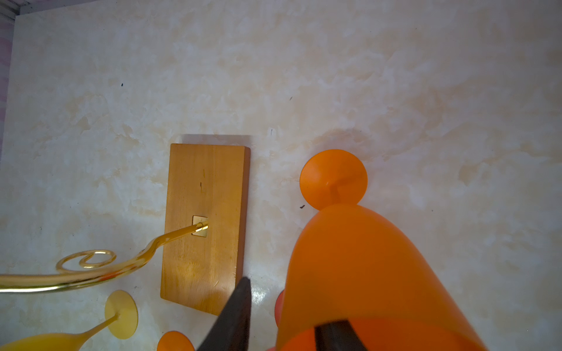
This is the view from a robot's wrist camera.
What's the z-distance of the spot at (107, 49) from the camera (cm)? Just the number.
36
Estimate the distance between the camera and the spot at (154, 89). Answer in cm. Just the number.
33
Can you tell how far the spot at (318, 35) is from the camera (cm)? Just the number.
25
Hey, which is nearer the camera, the spot at (109, 177) or the spot at (478, 75)?
spot at (478, 75)
What is the direct line distance between the spot at (137, 30) and the spot at (109, 177) (cm)? Just the number.
24
Could you estimate how far the spot at (396, 89) is from the camera (cm)? Just the number.
23
How far is the spot at (137, 30) from me, looking through this camera (cm)? Just the number.
34
Can you estimate how far the spot at (154, 89) is from the spot at (107, 49) (cm)? Just the number.
14
